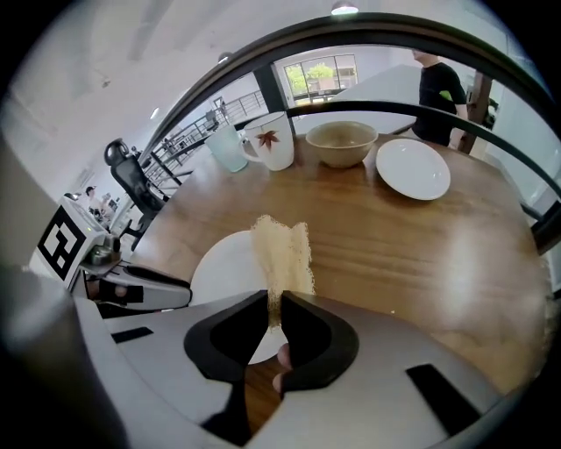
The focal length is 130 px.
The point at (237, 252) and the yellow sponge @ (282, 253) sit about 8.3cm from each other.
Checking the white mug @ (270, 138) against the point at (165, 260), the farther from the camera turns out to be the point at (165, 260).
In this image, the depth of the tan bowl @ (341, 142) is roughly 21.3cm.
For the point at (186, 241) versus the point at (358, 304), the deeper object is the point at (186, 241).
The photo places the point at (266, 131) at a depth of 18.0cm.
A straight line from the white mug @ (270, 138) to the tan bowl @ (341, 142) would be 13.4cm long.
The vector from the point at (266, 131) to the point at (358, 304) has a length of 25.0cm.
